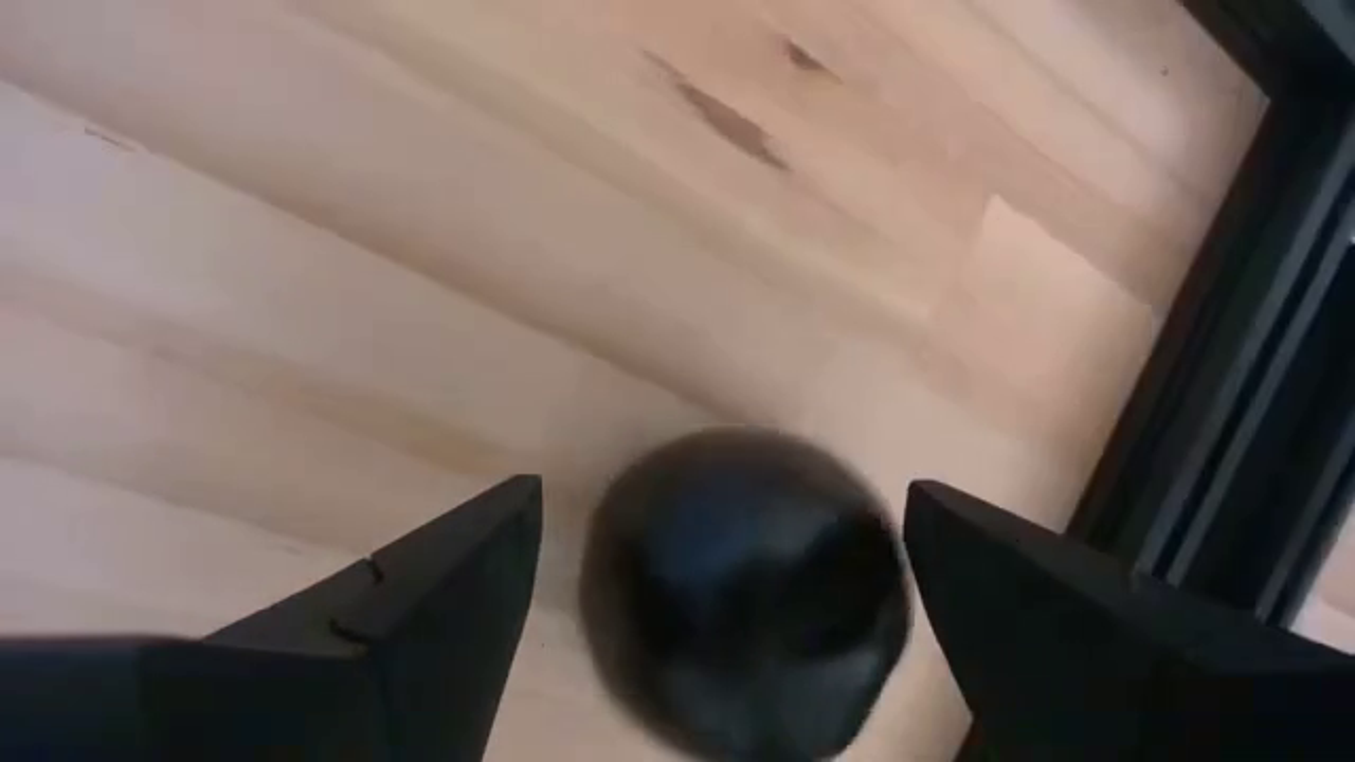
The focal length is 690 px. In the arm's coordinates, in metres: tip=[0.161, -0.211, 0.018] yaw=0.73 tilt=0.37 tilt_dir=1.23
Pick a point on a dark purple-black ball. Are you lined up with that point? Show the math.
Dark purple-black ball: pixel (739, 593)
Where the gripper would land: (738, 502)
Error right in the picture ≈ -0.002 m
Error up in the picture ≈ -0.011 m
Picture right, in the arm's axes = (cos(yaw), sin(yaw)) = (cos(0.73), sin(0.73)) = (0.745, 0.667)
Picture up, in the arm's axes = (-sin(yaw), cos(yaw)) = (-0.667, 0.745)
Move = error right * picture right + error up * picture up = -0.002 * (0.745, 0.667) + (-0.011) * (-0.667, 0.745) = (0.006, -0.010) m
New position = tip + move = (0.161, -0.211) + (0.006, -0.010) = (0.167, -0.221) m
Distance to move = sqrt(0.006^2 + (-0.010)^2) = 0.012 m
Lined up (within 0.02 m)? 0.012 < 0.02, so yes
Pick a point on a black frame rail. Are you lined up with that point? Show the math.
Black frame rail: pixel (1250, 363)
Where the gripper would land: (738, 502)
Error right in the picture ≈ 0.162 m
Error up in the picture ≈ 0.010 m
Picture right, in the arm's axes = (cos(yaw), sin(yaw)) = (cos(0.73), sin(0.73)) = (0.745, 0.667)
Picture up, in the arm's axes = (-sin(yaw), cos(yaw)) = (-0.667, 0.745)
Move = error right * picture right + error up * picture up = 0.162 * (0.745, 0.667) + 0.010 * (-0.667, 0.745) = (0.114, 0.116) m
New position = tip + move = (0.161, -0.211) + (0.114, 0.116) = (0.275, -0.095) m
Distance to move = sqrt(0.114^2 + 0.116^2) = 0.163 m
Lined up (within 0.02 m)? 0.163 >= 0.02, so no
